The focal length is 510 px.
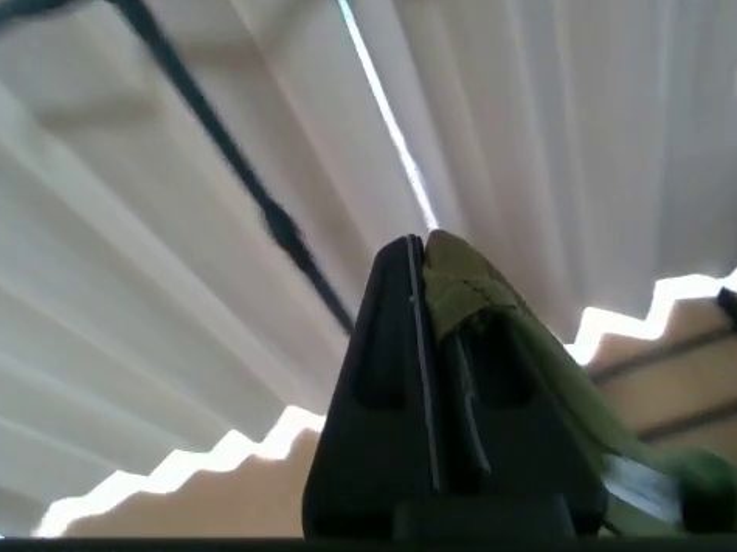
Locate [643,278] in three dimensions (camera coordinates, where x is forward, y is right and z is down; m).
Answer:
(1.066, 0.589, 0.004)

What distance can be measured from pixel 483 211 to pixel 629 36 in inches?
13.43

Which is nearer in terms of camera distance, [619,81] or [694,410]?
[619,81]

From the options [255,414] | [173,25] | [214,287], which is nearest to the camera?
[173,25]

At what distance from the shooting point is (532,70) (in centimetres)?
67.5

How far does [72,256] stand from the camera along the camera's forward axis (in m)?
0.837

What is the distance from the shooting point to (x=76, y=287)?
0.882 m

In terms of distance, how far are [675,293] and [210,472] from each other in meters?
1.306

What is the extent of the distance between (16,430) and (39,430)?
0.046 meters

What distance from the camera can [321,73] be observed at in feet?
2.153

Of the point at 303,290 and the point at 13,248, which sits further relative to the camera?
the point at 303,290

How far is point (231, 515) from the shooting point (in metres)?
1.329

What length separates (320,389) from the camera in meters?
1.227

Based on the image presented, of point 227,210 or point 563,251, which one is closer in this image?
point 227,210

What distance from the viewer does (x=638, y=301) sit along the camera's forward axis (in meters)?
1.133

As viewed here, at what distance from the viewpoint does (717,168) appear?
888 millimetres

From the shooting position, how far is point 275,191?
0.771 meters

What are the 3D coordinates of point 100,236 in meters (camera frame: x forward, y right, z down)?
(0.822, -0.430, -0.064)

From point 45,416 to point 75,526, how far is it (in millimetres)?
554

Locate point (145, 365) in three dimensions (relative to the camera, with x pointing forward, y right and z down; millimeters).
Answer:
(1063, -464, 184)

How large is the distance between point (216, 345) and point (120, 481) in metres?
0.718

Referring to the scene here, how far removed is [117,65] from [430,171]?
43.5cm

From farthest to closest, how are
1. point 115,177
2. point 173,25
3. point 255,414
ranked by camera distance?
point 255,414
point 115,177
point 173,25
